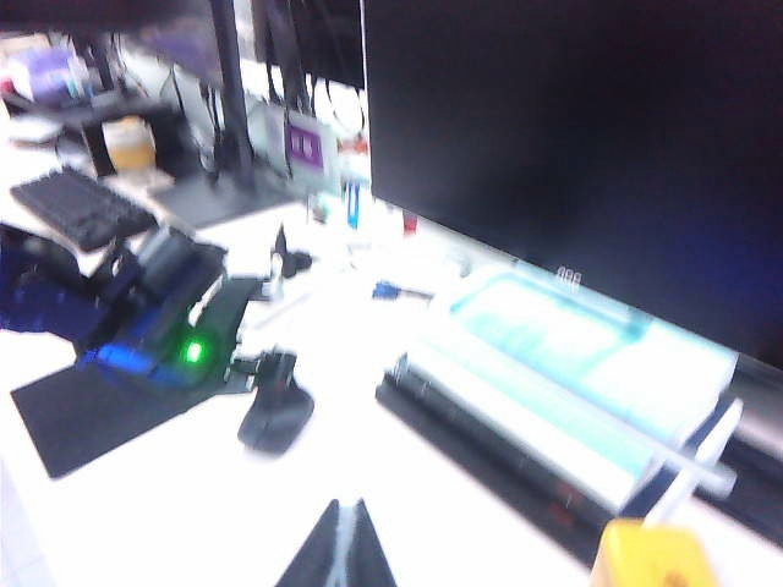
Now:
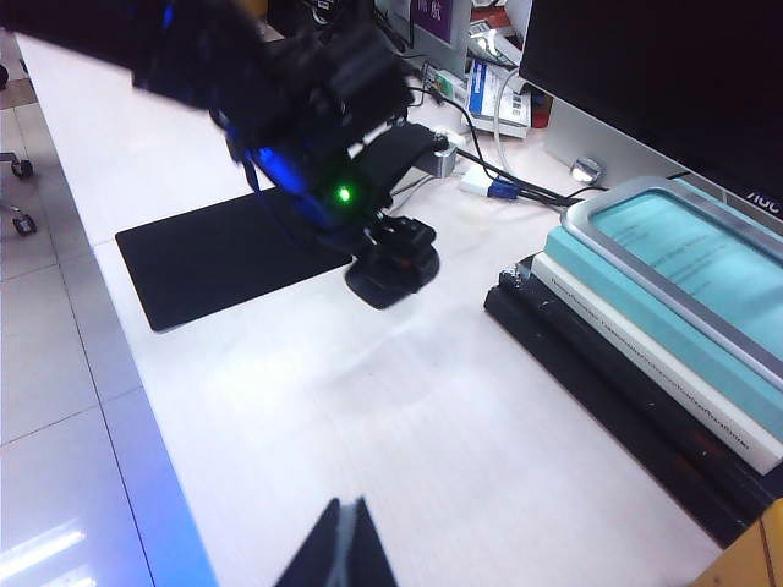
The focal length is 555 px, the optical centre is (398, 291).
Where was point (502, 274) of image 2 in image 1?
[385, 372]
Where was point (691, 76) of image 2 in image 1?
[494, 187]
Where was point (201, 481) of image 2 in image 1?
out of view
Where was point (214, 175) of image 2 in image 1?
hidden
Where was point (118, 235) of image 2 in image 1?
[12, 394]
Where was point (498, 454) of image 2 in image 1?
[399, 539]
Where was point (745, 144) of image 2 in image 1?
[544, 234]
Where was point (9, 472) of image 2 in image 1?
out of view
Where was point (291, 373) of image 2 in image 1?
[195, 500]
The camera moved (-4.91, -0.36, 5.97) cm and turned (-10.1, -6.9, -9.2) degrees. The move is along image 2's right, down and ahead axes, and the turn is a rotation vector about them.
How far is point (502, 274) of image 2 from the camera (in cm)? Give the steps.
Same point in image 1: (385, 372)
Lens distortion: small
With the camera's turn undone = (385, 372) rotated by (10.1, 6.9, 9.2) degrees = (447, 276)
Parallax in x = 447 - 502 = -55 px
Pixels from centre = 447 - 398 = 49 px
Depth = (focal length * move right - pixels from centre * move ahead) / parallax = (555 * (-4.91) - 49 * 5.97) / (-55) = (-2725.05 - 292.53) / (-55) = -3017.58 / (-55) = 54.9 cm
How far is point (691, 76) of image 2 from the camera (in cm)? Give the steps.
Same point in image 1: (494, 187)
Lens distortion: small
With the camera's turn undone = (494, 187) rotated by (10.1, 6.9, 9.2) degrees = (596, 101)
Parallax in x = 596 - 691 = -95 px
Pixels from centre = 596 - 398 = 198 px
Depth = (focal length * move right - pixels from centre * move ahead) / parallax = (555 * (-4.91) - 198 * 5.97) / (-95) = (-2725.05 - 1182.06) / (-95) = -3907.11 / (-95) = 41.1 cm
